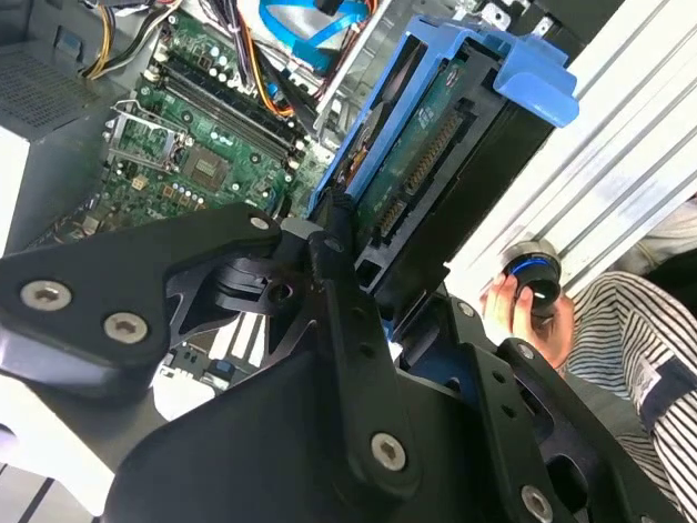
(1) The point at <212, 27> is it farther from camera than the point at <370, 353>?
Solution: yes
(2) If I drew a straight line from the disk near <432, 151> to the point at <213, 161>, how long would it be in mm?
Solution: 380
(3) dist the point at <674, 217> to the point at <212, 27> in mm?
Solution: 752
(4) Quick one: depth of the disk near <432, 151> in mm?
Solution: 112
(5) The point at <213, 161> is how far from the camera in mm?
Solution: 449
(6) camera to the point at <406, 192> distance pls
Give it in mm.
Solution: 117
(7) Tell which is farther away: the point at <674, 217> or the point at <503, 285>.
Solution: point at <674, 217>
